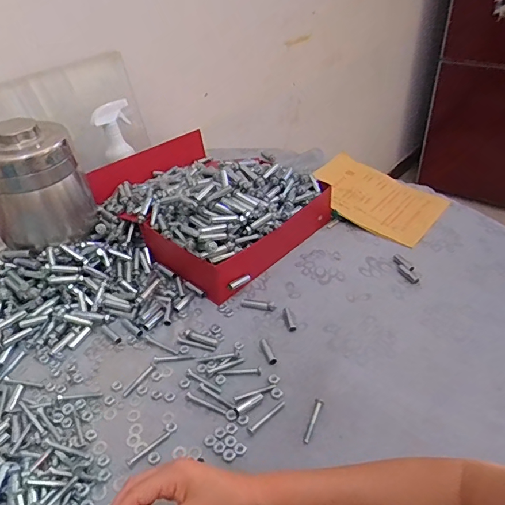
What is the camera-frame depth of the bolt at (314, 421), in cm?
51.7
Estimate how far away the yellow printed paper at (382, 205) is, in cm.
88.2
